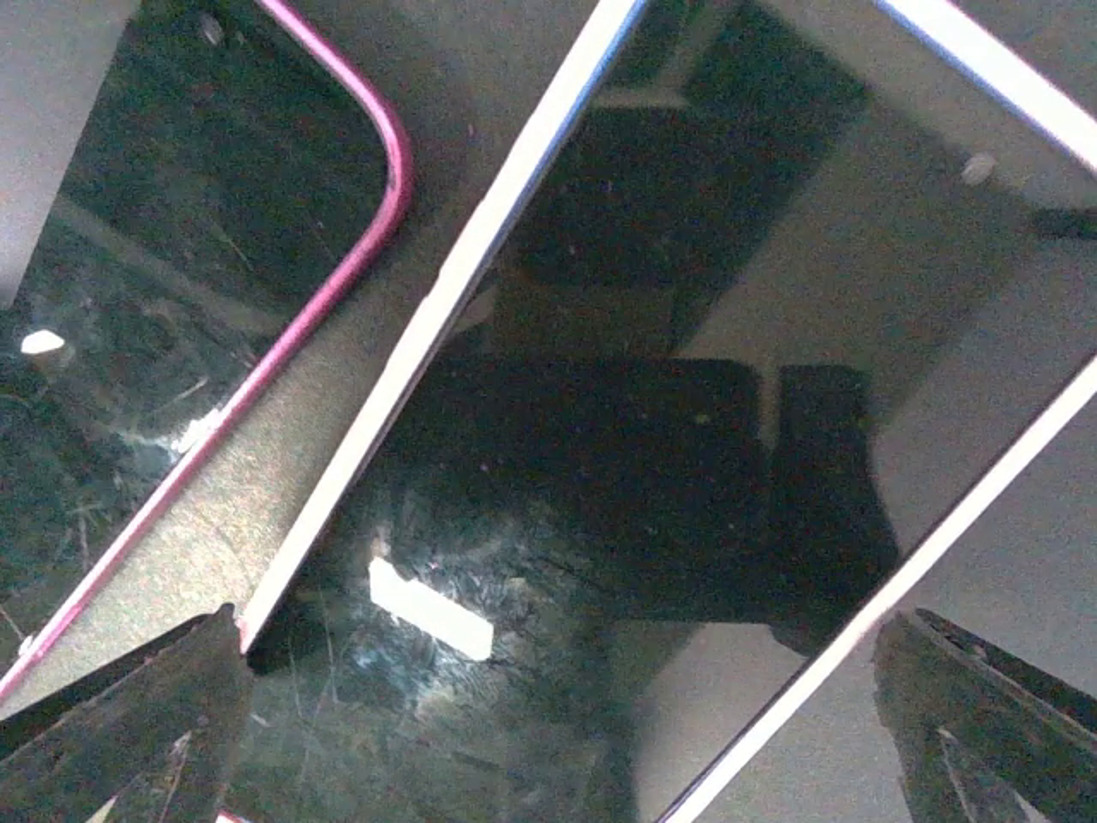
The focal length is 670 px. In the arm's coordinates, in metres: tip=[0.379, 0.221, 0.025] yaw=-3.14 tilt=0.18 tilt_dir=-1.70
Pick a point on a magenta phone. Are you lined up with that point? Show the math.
Magenta phone: at (233, 180)
Going straight down, the gripper lands at: (559, 607)
Gap right in the image ≈ -0.041 m
Gap up in the image ≈ 0.064 m
Image right, in the arm's axes = (cos(yaw), sin(yaw)) = (cos(-3.14), sin(-3.14)) = (-1.000, -0.002)
Image up, in the arm's axes = (-sin(yaw), cos(yaw)) = (0.002, -1.000)
Move = gap right × image right + gap up × image up = -0.041 × (-1.000, -0.002) + 0.064 × (0.002, -1.000) = (0.041, -0.064) m
Target = tip + move = (0.379, 0.221) + (0.041, -0.064) = (0.420, 0.157) m
Length of the move = √(0.041² + (-0.064)²) = 0.076 m
Lined up (within 0.02 m)? 0.076 ≥ 0.02, so no
